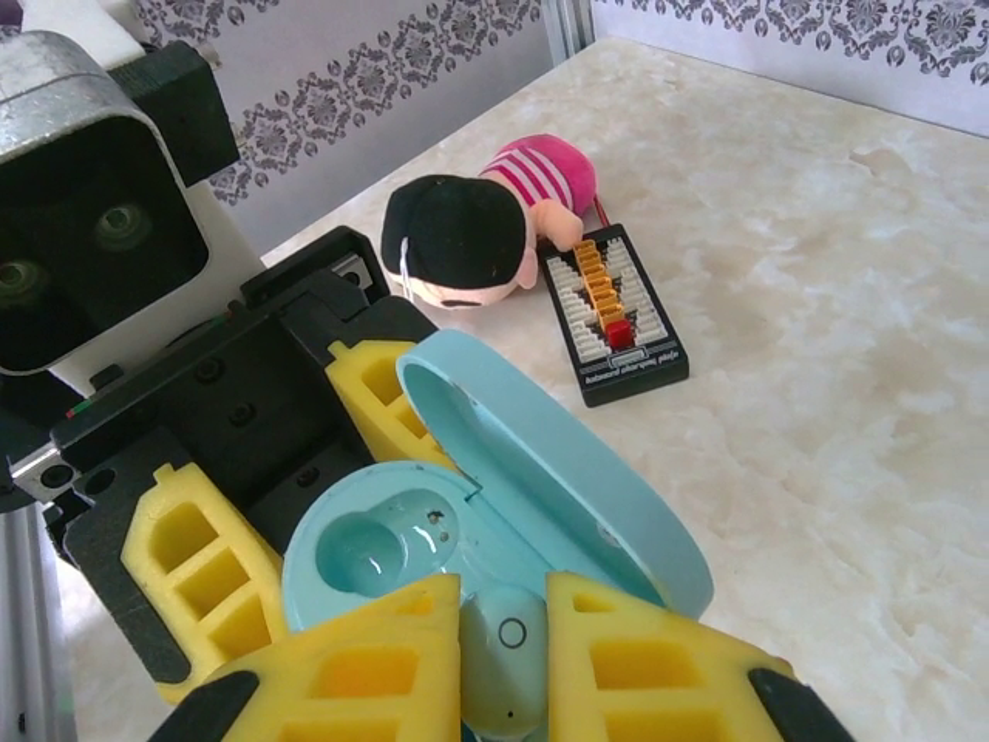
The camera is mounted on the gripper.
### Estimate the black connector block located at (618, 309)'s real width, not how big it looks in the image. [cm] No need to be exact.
Roughly 7 cm

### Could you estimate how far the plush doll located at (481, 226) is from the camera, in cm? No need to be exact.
Roughly 40 cm

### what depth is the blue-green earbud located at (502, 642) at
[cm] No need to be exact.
Roughly 8 cm

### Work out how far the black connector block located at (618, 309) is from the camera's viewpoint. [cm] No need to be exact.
Roughly 40 cm

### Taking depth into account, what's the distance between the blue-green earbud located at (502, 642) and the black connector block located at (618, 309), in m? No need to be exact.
Roughly 0.33 m

